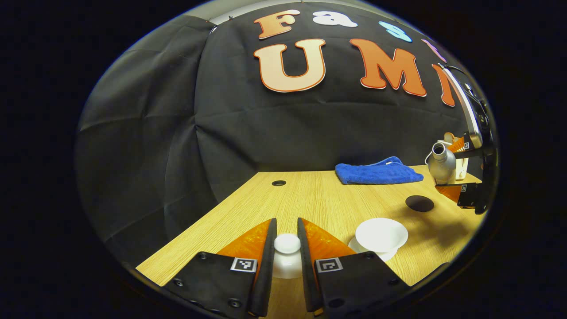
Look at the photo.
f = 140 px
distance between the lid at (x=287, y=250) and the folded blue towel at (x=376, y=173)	48.6 cm
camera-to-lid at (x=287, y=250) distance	9.3 cm
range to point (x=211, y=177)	66.0 cm
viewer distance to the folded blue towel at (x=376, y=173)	44.1 cm
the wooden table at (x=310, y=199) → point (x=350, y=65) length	60.5 cm
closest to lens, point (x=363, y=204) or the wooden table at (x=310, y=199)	point (x=363, y=204)
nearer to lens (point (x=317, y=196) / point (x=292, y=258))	point (x=292, y=258)
